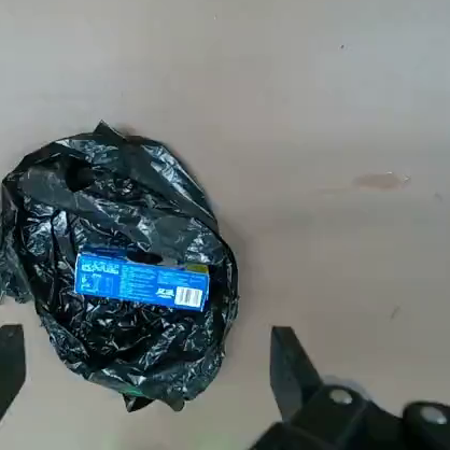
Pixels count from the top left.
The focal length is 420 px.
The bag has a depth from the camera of 20.0 inches.
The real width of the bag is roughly 14.7 inches.
